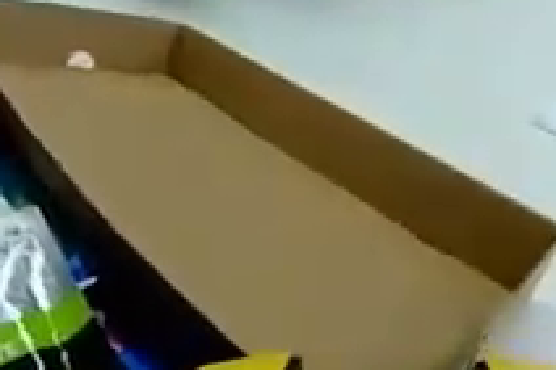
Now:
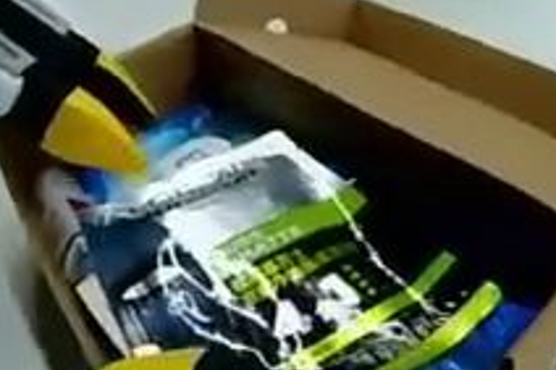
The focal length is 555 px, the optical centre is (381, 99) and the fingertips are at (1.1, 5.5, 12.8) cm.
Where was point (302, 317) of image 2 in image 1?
out of view
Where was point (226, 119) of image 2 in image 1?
[9, 176]
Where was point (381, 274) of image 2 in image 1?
out of view
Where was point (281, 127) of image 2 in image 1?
[43, 200]
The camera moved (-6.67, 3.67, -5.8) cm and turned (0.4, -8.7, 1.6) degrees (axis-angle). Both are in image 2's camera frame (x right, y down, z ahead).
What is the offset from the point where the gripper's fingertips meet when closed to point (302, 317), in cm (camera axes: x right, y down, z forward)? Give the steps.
Same point in image 1: out of view, so can't triangulate
Estimated depth ≈ 18.4 cm
Right of the camera ≈ -2.8 cm
Down from the camera ≈ 7.7 cm
Offset = (right, down, depth) − fingertips = (-2.8, 7.7, 18.4) − (1.1, 5.5, 12.8) = (-3.9, 2.2, 5.6) cm
Is that point where the fingertips would close? no
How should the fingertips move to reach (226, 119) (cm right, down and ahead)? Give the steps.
Same point in image 1: (9, 176)
Lens distortion: too large to triangulate
Estimated depth ≈ 34.9 cm
Right of the camera ≈ -10.0 cm
Down from the camera ≈ 1.3 cm
Offset = (right, down, depth) − fingertips = (-10.0, 1.3, 34.9) − (1.1, 5.5, 12.8) = (-11.1, -4.2, 22.1) cm
Is that point where the fingertips would close? no
